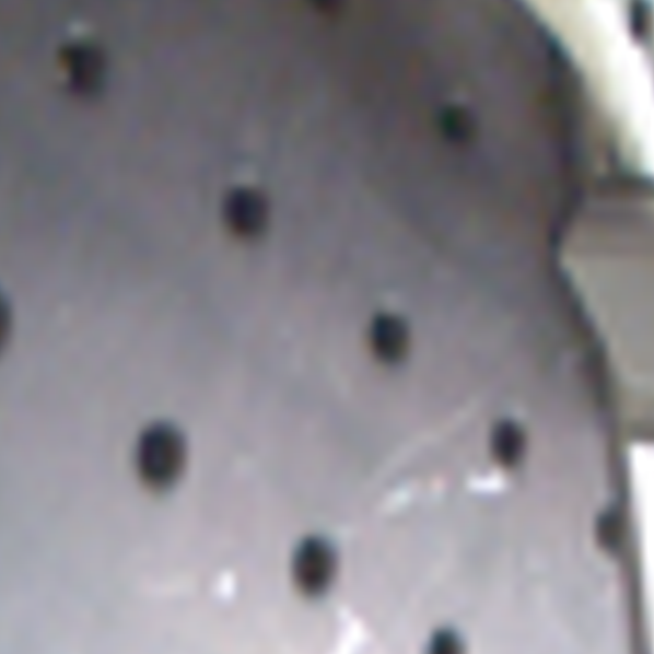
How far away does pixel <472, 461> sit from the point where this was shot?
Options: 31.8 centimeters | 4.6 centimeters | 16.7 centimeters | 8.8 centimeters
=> 16.7 centimeters
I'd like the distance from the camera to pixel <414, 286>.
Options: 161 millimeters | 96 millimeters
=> 161 millimeters
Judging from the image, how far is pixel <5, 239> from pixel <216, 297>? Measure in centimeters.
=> 2.7 centimeters
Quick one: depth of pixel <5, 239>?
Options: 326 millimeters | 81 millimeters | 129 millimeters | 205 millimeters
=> 129 millimeters
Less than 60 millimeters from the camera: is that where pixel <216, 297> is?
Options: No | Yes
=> No
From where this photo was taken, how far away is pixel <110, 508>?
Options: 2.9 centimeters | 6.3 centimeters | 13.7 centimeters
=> 13.7 centimeters
